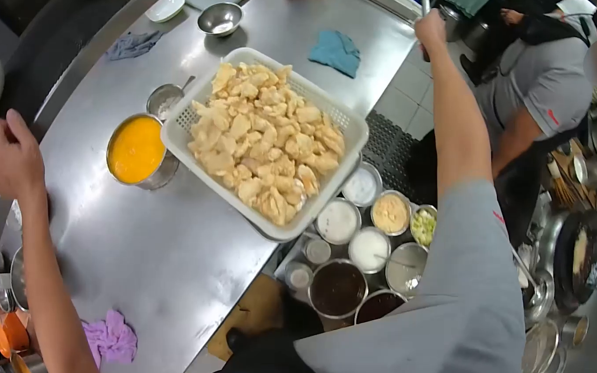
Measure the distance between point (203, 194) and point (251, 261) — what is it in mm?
229

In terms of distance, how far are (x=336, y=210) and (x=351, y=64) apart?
44.9 centimetres

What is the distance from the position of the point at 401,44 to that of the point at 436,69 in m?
0.513

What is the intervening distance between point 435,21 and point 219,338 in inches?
66.58

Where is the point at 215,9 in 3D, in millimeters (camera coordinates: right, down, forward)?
(-288, -615, 766)

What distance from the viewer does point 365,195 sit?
0.750 m

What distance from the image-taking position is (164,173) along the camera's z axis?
666 mm

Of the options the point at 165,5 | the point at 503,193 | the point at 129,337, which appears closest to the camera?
the point at 129,337

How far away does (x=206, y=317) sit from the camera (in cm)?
65.0

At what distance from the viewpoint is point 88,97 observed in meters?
0.668

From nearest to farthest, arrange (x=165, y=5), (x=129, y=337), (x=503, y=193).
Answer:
(x=129, y=337)
(x=165, y=5)
(x=503, y=193)

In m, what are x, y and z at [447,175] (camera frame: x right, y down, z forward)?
(0.202, -0.014, 0.330)

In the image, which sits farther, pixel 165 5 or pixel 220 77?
pixel 165 5

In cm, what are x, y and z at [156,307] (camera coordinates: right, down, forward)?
(-40.0, 34.5, 63.6)

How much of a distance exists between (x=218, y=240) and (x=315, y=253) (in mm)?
275

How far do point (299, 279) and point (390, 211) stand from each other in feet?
1.123

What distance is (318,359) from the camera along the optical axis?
0.905ft

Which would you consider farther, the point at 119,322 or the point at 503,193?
the point at 503,193

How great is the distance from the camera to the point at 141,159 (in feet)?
2.010

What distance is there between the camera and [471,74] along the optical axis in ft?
5.947

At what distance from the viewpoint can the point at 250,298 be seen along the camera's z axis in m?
1.449

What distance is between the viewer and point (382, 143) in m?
1.688
